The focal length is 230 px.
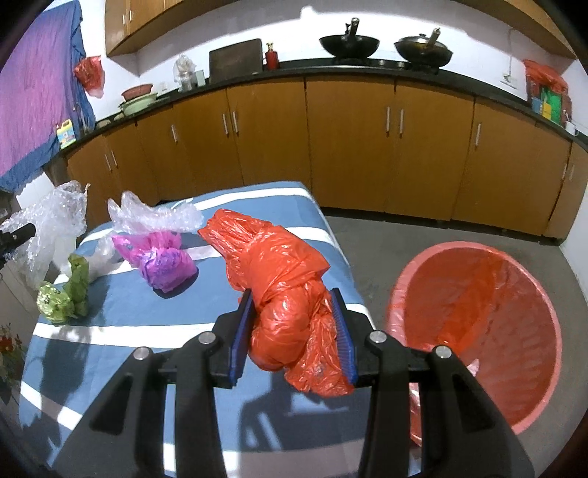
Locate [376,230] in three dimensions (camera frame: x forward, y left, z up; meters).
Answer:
(1.084, -0.423, 0.048)

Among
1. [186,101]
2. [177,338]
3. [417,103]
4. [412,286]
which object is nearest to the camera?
[177,338]

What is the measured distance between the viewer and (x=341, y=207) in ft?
3.74

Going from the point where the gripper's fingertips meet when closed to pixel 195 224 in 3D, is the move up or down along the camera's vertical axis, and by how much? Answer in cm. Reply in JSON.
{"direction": "up", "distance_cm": 5.5}

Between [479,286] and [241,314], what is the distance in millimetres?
370

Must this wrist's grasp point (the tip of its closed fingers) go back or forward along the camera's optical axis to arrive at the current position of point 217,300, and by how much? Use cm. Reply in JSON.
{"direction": "forward", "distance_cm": 10.4}

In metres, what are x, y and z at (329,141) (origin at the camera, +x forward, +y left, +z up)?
(0.928, -0.164, 0.440)

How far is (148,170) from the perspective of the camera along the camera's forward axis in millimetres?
1290

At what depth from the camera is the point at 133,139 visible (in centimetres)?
111.0

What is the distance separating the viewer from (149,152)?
3.974 feet

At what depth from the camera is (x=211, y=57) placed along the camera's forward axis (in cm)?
115.6

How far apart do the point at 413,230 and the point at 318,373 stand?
1147 millimetres

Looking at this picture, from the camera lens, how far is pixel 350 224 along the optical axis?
1141 mm

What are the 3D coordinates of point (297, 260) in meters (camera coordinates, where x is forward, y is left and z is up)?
(0.117, -0.002, -0.010)

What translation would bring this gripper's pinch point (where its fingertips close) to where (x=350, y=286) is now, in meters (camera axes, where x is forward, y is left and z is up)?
(0.109, -0.062, -0.014)

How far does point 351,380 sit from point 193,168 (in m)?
1.39

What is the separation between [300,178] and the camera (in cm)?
109.2

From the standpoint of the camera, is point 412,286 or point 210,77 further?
point 210,77

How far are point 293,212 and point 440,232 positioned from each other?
101.5 centimetres

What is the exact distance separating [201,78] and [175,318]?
166.2cm

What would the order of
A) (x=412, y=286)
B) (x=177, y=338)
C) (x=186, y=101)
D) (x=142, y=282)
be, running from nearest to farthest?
1. (x=177, y=338)
2. (x=412, y=286)
3. (x=142, y=282)
4. (x=186, y=101)

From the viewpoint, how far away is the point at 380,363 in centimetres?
6.3

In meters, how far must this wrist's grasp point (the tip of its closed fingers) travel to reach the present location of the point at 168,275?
0.17

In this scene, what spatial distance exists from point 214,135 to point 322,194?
648 mm

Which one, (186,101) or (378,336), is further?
(186,101)

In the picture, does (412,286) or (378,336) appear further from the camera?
(412,286)

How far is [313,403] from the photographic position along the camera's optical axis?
143mm
